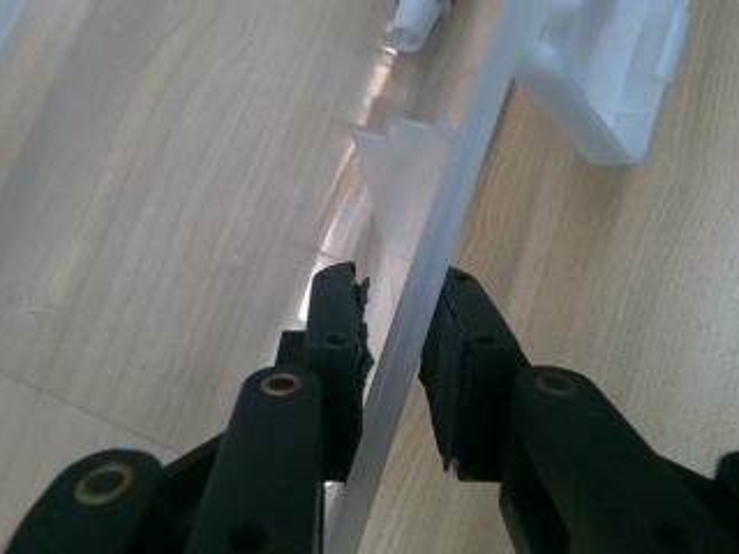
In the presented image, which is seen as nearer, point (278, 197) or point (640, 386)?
point (640, 386)

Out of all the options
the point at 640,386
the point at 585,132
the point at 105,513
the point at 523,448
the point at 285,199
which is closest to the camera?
the point at 105,513

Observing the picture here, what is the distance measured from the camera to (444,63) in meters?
0.19

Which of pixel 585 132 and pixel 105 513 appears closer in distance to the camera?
pixel 105 513

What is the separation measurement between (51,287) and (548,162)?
19.2 centimetres

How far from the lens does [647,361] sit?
0.545ft

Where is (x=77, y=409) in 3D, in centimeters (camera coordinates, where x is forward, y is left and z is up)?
(17.6, 10.7, -4.9)

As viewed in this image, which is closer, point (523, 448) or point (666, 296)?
point (523, 448)

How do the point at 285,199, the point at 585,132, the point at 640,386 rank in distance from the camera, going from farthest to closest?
the point at 285,199
the point at 640,386
the point at 585,132

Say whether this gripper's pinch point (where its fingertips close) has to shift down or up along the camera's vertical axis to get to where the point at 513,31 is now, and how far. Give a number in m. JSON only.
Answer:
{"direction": "up", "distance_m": 0.045}

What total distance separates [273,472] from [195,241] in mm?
146

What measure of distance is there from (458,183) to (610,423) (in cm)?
4.2

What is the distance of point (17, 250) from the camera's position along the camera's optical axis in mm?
192

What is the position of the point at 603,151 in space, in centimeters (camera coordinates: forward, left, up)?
(10.4, -4.7, 2.6)

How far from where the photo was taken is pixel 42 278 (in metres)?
0.19

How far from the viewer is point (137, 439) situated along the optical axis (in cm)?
17.2

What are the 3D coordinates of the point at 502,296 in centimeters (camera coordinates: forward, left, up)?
(17.4, -4.5, -0.7)

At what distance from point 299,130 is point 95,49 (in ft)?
0.33

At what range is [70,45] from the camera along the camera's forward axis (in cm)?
20.8

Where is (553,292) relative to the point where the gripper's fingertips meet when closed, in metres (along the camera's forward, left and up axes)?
(0.059, -0.059, 0.002)

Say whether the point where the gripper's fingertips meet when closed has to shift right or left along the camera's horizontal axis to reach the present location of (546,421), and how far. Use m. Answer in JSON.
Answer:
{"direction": "right", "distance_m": 0.019}

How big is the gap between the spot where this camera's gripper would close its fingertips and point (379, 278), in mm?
65

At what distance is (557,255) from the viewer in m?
0.17

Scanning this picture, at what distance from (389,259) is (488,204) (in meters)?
0.04

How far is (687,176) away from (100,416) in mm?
222

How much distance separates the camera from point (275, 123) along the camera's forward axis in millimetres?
192

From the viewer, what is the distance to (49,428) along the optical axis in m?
0.18
